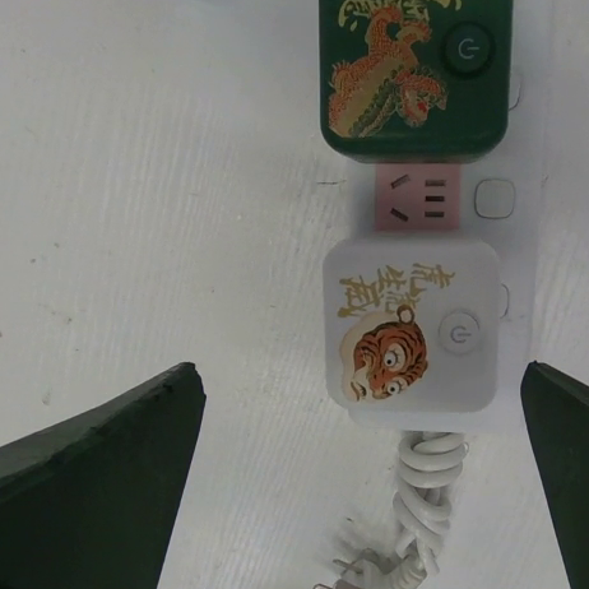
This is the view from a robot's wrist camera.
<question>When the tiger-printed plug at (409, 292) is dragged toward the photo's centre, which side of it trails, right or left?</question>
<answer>Right.</answer>
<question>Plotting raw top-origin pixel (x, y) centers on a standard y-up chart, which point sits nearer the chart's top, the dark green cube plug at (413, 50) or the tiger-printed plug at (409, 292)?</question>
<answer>The tiger-printed plug.</answer>
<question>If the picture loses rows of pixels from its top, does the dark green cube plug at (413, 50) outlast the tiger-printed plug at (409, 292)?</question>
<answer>No.</answer>
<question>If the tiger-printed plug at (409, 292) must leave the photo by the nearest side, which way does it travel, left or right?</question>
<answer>Right.</answer>
